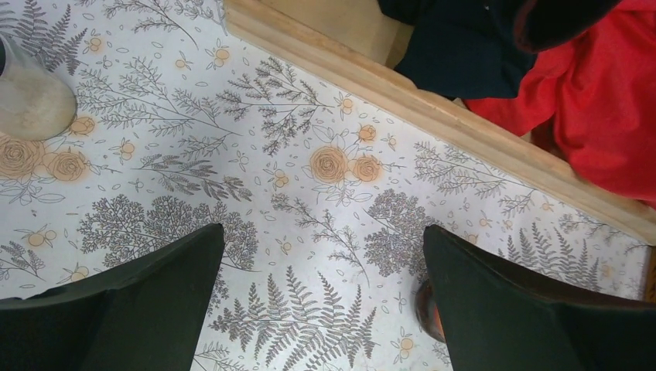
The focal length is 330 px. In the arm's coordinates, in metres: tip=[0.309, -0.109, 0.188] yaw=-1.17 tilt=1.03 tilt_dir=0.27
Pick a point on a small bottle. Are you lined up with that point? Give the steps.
Small bottle: at (37, 98)
Spot straight below the gripper: (286, 235)
Error right in the picture ≈ -0.201 m
Error up in the picture ≈ 0.105 m
Picture right, in the arm's axes = (cos(yaw), sin(yaw)) = (cos(-1.17), sin(-1.17)) = (0.390, -0.921)
Picture up, in the arm's axes = (-sin(yaw), cos(yaw)) = (0.921, 0.390)
Move = error right * picture right + error up * picture up = -0.201 * (0.390, -0.921) + 0.105 * (0.921, 0.390) = (0.018, 0.226) m
Goal = tip + move = (0.309, -0.109) + (0.018, 0.226) = (0.327, 0.117) m
Distance to move = sqrt(0.018^2 + 0.226^2) = 0.227 m
Lined up (within 0.02 m)? 0.227 >= 0.02, so no
